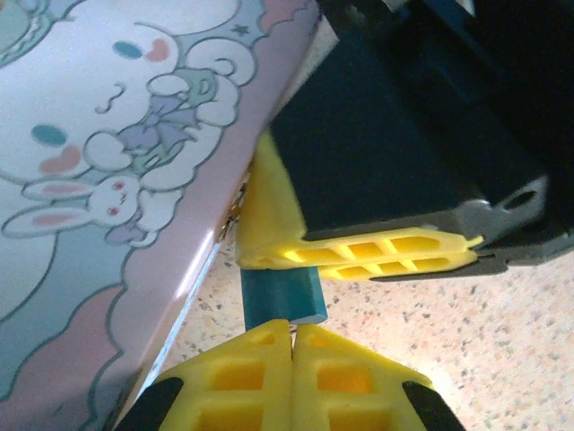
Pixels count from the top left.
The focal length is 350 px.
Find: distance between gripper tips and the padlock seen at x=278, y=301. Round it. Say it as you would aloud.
one centimetre
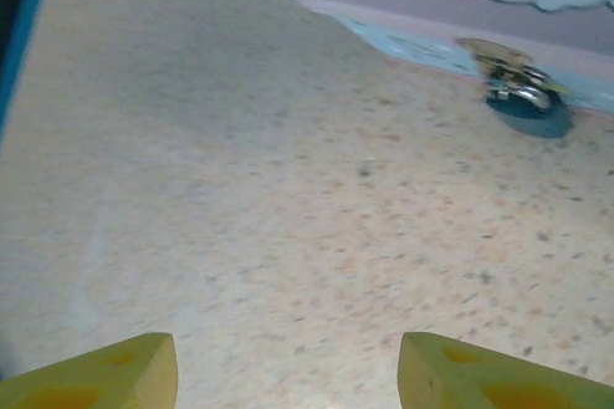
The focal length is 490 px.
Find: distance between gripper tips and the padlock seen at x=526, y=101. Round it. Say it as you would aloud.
twelve centimetres
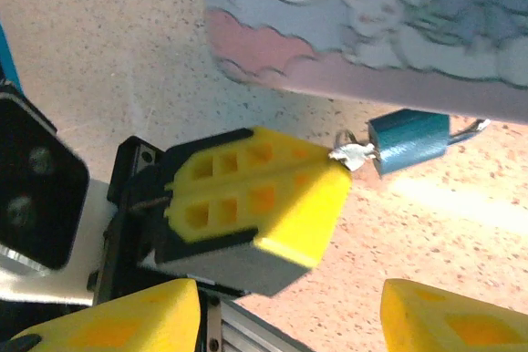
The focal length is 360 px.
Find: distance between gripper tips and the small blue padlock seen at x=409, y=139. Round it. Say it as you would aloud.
six centimetres
